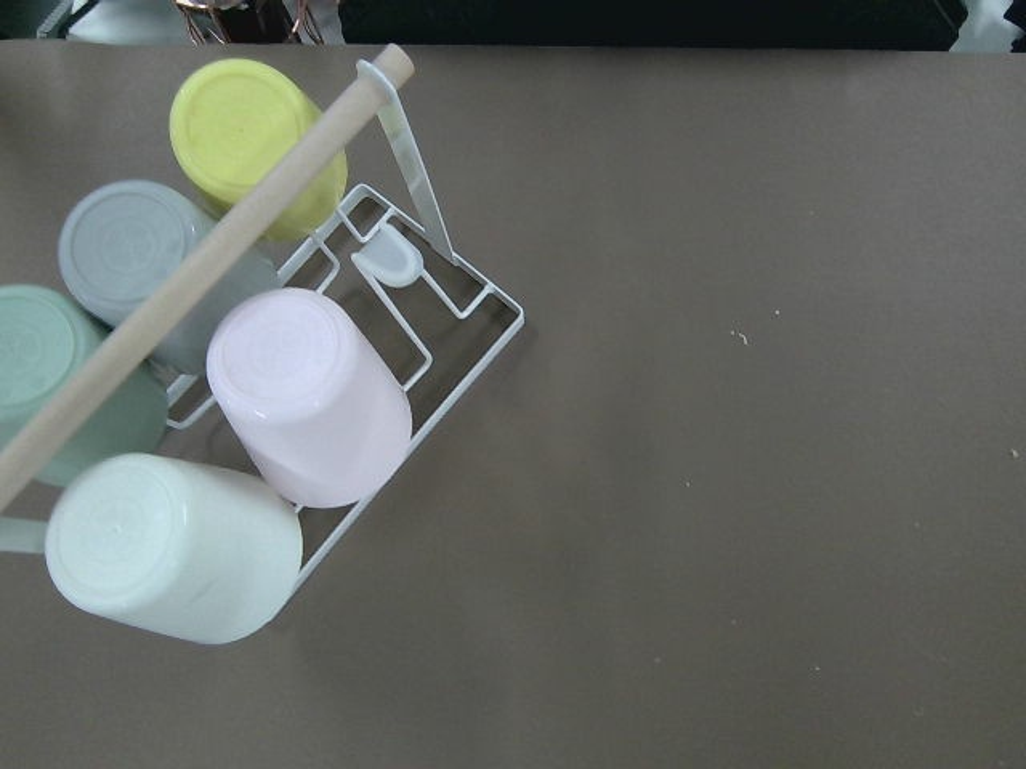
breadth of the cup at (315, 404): 5.9 centimetres
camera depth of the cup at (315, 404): 26.9 centimetres
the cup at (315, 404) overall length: 8.8 centimetres
